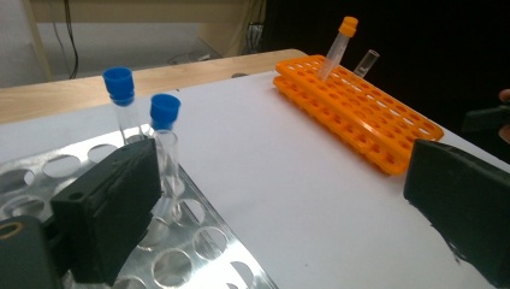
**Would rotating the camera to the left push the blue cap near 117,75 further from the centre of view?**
No

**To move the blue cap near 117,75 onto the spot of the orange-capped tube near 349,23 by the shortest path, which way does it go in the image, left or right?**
Right

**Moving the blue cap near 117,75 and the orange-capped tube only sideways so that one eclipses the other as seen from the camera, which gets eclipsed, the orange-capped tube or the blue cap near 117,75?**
The orange-capped tube

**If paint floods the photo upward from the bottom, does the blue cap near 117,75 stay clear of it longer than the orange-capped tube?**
No

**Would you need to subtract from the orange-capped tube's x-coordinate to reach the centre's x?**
Yes

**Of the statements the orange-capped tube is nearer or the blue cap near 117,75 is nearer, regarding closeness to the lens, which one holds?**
The blue cap is nearer

